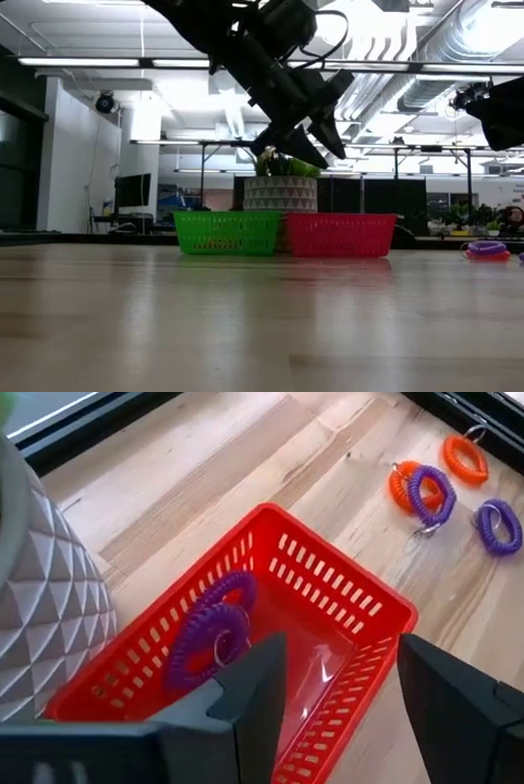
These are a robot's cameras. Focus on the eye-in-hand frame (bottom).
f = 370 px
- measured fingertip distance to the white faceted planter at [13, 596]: 0.102 meters
